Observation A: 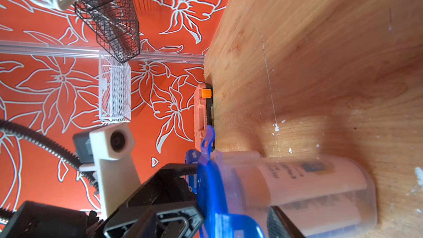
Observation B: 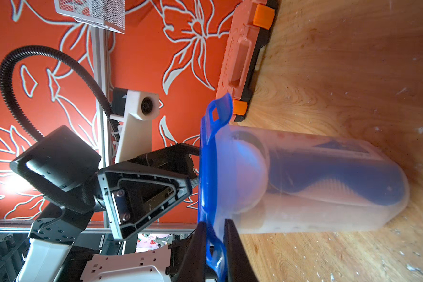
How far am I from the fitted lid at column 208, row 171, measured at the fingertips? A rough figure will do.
32 millimetres
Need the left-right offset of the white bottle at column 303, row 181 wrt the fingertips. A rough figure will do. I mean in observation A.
right: 71 millimetres
